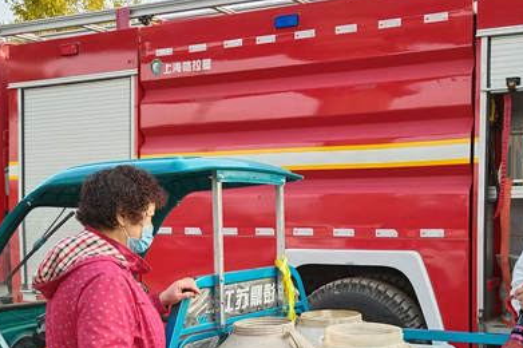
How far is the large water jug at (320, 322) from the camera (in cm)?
275.8
